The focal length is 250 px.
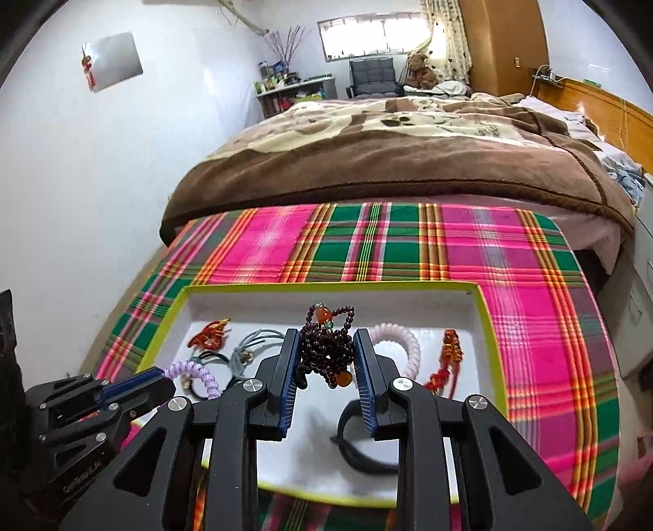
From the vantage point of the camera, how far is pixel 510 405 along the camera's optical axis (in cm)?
12.5

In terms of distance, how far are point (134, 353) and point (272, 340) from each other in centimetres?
18.6

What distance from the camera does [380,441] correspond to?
0.135 metres

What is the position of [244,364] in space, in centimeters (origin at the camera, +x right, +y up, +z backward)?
(-6.7, -7.6, -19.4)

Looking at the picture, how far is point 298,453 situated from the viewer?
139mm

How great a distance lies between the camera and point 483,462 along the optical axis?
4.0cm

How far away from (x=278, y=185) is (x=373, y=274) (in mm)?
498

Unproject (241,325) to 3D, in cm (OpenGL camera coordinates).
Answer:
(-7.9, -4.9, -22.9)

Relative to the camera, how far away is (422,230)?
27.4cm

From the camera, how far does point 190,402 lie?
0.216 feet

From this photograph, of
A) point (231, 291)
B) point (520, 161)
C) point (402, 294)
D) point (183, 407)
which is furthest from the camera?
point (520, 161)

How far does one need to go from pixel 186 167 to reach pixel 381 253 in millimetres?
1747

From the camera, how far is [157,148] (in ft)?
3.930

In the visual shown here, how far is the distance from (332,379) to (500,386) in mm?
106

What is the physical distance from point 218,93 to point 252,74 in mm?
668

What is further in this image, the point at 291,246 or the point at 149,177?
the point at 149,177

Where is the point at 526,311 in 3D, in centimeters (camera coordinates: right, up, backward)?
(18.3, -3.3, -17.1)

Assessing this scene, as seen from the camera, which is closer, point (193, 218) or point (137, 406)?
point (137, 406)

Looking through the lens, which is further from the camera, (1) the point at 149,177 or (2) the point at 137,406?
(1) the point at 149,177

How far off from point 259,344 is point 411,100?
4.528 ft

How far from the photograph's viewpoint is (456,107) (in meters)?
0.890

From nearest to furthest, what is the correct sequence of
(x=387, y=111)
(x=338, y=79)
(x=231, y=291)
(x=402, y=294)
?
(x=402, y=294) → (x=231, y=291) → (x=387, y=111) → (x=338, y=79)

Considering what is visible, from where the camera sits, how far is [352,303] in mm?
205
